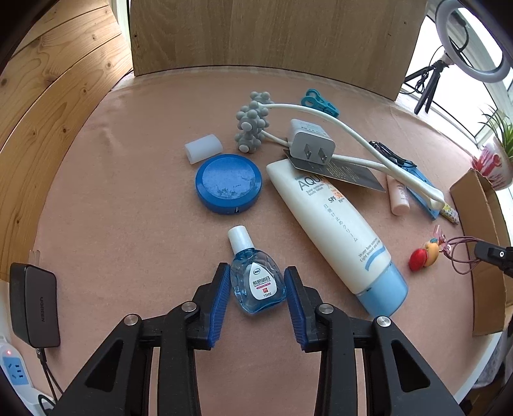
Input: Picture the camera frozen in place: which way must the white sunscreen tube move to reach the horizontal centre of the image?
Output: left
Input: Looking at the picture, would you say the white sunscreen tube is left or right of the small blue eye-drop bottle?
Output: right
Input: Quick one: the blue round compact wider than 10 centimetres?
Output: no
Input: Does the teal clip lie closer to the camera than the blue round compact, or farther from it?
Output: farther
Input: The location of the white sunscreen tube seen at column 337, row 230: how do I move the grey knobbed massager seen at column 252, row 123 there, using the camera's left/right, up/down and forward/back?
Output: right by 5.5 centimetres, then down by 8.0 centimetres, then back by 1.7 centimetres
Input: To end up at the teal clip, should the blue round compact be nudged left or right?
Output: right
